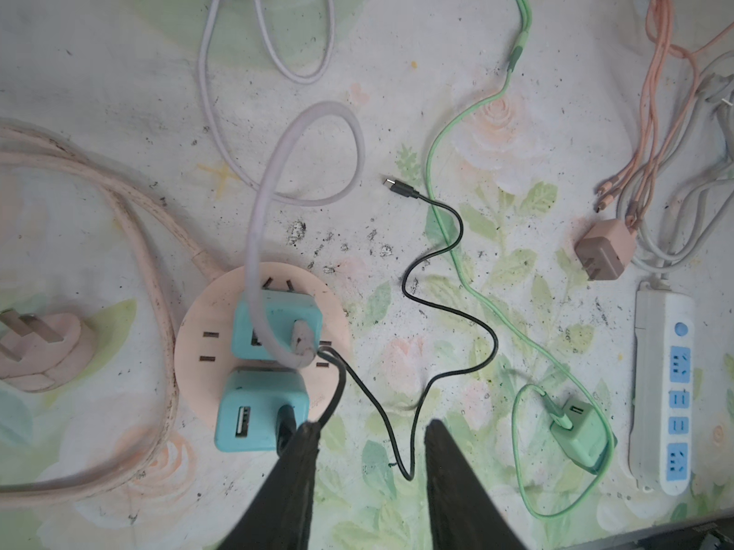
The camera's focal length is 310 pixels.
Estimate the camera's range to pixel <555, 144>. Answer in millimeters. Leave out the unit.
306

whats closer to the camera pixel <591, 147> or pixel <431, 216>
pixel <431, 216>

Pixel <90, 71> closer than pixel <719, 529>? Return a boolean.
True

what depth is pixel <381, 268> at
Answer in millimeters. Leave out the unit.
244

I want to know how far pixel <431, 216> is from pixel <555, 144>. Answer in millimeters. Leave out the unit.
165

